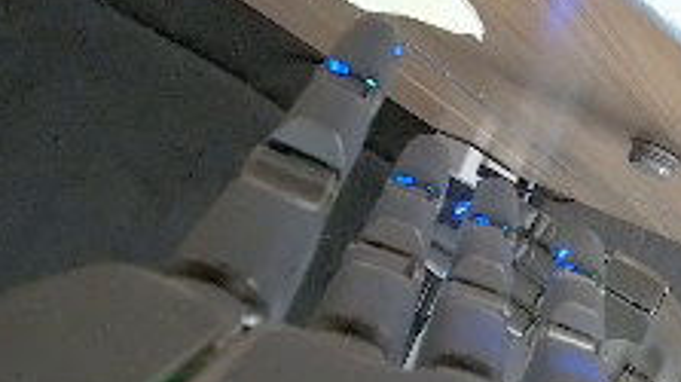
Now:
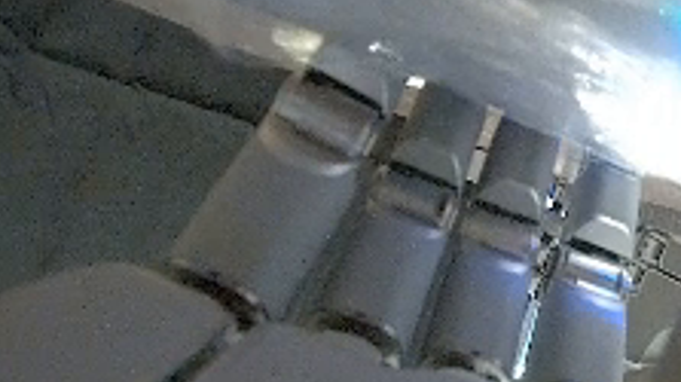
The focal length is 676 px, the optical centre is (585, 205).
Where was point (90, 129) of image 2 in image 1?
[47, 37]
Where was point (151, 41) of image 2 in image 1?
out of view
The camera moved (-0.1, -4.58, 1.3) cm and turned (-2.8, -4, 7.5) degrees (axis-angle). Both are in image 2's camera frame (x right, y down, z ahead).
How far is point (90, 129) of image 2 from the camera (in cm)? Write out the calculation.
In image 1: (47, 37)
Lens distortion: small, but non-square pixels can throw off triangulation
Depth ≈ 65.7 cm
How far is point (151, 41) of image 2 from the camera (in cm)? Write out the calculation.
In image 1: out of view, so can't triangulate
Depth ≈ 67.0 cm
